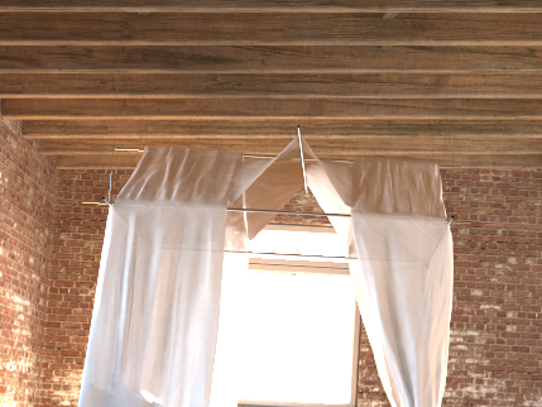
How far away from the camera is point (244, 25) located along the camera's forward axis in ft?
24.8

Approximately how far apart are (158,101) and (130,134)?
69cm

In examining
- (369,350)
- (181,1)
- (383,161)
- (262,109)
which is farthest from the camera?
(369,350)

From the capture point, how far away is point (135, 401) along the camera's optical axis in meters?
7.08

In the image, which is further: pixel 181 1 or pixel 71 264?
pixel 71 264

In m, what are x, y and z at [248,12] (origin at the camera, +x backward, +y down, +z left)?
(-7.03, -1.16, 0.14)

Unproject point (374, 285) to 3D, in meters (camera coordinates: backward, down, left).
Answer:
(-7.23, 0.53, -0.68)

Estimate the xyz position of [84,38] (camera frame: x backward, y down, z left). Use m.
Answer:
(-7.60, -1.06, 1.22)

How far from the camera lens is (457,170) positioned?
10.9 m

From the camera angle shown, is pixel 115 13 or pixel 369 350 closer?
pixel 115 13

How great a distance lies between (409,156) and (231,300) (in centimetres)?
280

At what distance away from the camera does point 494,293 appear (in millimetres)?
10661

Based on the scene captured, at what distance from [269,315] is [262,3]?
177 inches

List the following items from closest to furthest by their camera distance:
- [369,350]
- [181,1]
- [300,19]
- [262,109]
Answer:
[181,1], [300,19], [262,109], [369,350]

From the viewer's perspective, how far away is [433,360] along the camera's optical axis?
7131 mm

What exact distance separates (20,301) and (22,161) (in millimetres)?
1229

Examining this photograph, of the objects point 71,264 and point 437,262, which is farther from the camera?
point 71,264

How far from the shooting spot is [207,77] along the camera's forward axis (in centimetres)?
873

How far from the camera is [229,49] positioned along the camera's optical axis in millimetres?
8151

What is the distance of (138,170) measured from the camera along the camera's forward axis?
7967mm

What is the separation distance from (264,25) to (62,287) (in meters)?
4.37

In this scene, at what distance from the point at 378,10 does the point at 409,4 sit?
197 mm

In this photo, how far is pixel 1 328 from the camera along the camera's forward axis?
9509mm
